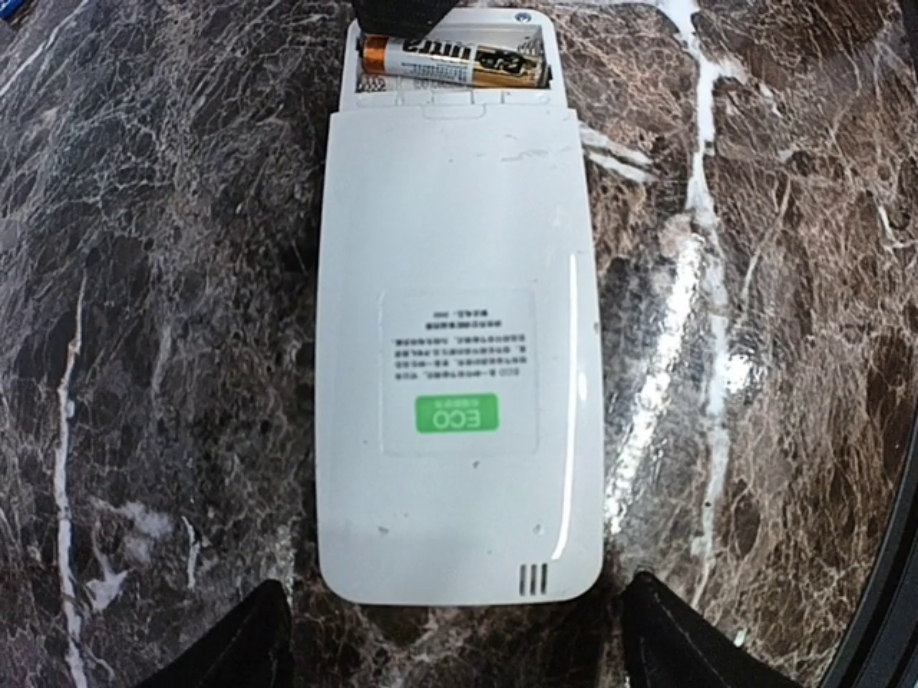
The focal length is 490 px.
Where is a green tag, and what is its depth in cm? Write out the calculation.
Location: (456, 412)
Opposite edges: (416, 415), (497, 412)
Apparent size = √((497 - 416)² + (415 - 412)²) = 81 px
Real size ≈ 1.4 cm
Depth = focal length · real size / apparent size = 490 · 1.4 / 81 = 8.5 cm
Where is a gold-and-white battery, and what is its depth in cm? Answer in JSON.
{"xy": [438, 60], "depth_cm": 10.2}
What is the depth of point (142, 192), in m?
0.115
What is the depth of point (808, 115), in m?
0.114
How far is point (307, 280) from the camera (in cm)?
11.0
